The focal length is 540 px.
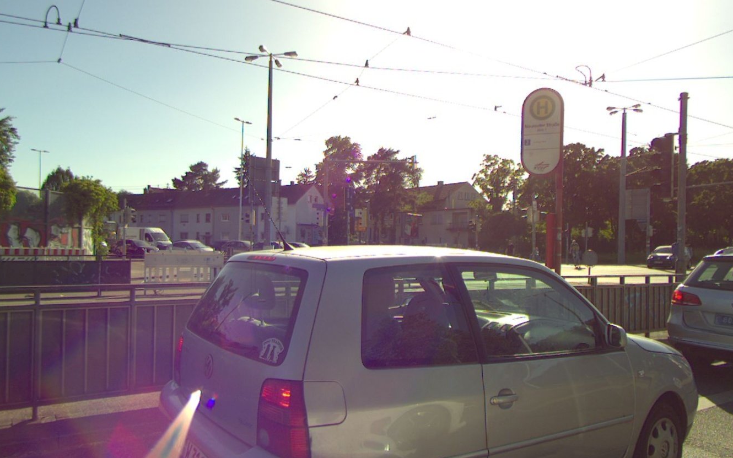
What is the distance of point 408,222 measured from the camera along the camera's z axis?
68.9 meters

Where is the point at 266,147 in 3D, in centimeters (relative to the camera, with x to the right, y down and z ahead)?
(-600, -462, 3186)

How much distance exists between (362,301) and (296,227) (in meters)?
72.6

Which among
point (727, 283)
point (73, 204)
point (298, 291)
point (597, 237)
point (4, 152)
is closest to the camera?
point (298, 291)

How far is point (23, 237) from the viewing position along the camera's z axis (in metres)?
22.3

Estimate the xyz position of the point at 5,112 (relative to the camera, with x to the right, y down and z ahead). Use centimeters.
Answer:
(-3040, -943, 4278)

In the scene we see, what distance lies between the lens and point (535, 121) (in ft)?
25.8

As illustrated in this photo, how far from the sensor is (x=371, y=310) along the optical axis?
340 cm

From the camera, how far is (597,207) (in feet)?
206

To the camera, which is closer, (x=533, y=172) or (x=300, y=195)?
(x=533, y=172)

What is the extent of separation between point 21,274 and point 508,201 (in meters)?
66.6

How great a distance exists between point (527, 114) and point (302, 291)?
6523 millimetres

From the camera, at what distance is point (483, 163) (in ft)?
247

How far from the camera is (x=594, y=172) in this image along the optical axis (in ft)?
211

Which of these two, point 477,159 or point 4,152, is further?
point 477,159

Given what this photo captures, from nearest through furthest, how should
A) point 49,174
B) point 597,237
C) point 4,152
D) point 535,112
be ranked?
point 535,112 < point 49,174 < point 4,152 < point 597,237

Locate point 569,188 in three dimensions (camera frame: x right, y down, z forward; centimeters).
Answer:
(2372, -459, 6763)

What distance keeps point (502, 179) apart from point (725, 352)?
69.9 meters

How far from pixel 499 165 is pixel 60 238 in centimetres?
5894

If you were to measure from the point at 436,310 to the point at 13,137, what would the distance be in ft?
175

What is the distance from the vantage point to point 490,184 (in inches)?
2914

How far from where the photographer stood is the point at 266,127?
31894 mm
